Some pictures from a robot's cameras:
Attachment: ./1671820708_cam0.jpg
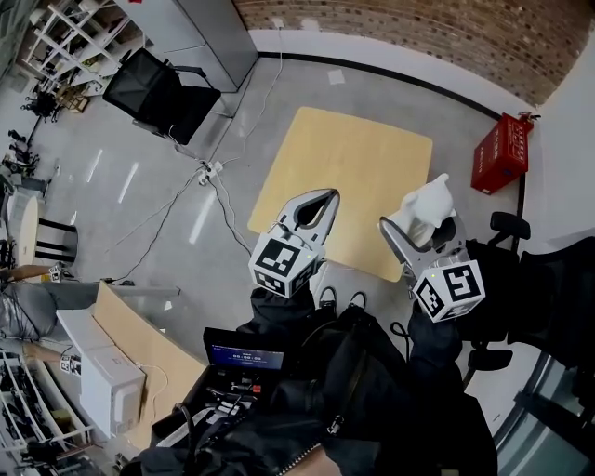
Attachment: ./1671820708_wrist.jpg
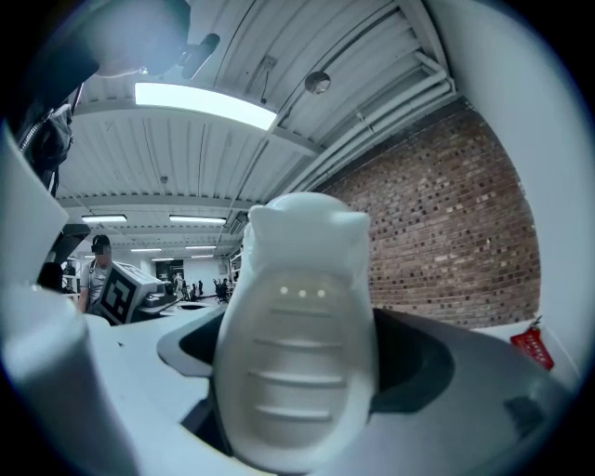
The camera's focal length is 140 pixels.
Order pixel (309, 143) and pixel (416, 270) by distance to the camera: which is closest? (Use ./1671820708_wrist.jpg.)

pixel (416, 270)

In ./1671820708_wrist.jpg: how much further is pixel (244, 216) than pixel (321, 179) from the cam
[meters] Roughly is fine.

1.3

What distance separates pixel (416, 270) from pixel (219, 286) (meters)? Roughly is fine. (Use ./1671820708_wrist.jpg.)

5.9

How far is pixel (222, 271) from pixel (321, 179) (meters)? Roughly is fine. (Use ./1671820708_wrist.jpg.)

5.3

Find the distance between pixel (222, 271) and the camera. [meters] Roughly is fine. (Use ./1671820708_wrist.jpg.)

5.3

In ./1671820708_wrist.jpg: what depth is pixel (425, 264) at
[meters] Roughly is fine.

1.1

